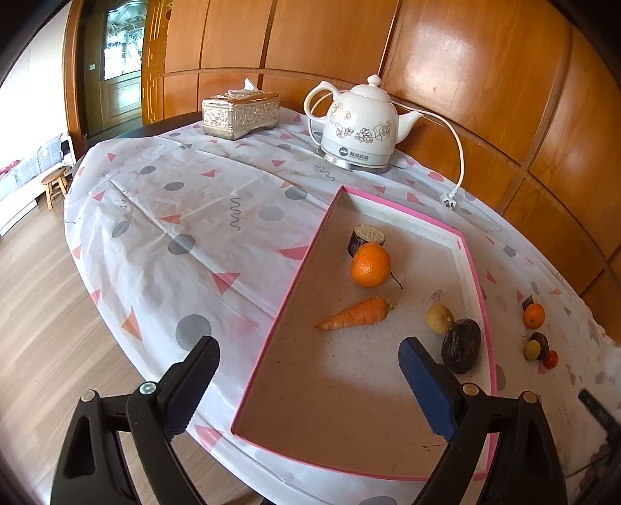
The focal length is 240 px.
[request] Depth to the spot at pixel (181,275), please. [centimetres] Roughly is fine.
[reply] 20 centimetres
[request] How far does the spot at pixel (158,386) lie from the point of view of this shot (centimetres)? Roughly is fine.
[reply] 7 centimetres
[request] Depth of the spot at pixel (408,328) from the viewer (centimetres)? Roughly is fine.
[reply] 20 centimetres
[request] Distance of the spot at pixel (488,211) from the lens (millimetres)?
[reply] 415 millimetres
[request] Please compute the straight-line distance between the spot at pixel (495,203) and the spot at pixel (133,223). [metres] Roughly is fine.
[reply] 0.68 metres
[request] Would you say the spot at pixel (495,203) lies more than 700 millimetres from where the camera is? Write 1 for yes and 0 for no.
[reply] 0
